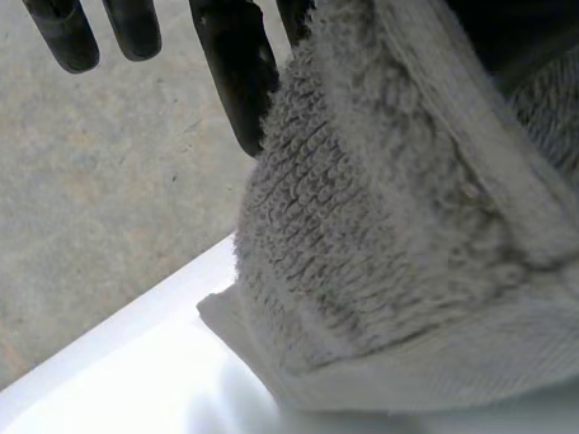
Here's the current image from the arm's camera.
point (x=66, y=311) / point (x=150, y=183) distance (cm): 18.3
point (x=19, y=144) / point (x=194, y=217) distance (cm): 21.9
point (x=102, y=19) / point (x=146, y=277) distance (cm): 31.5
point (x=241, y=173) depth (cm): 65.2
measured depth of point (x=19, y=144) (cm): 56.2
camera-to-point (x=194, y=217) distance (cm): 63.9
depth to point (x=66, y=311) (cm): 59.9
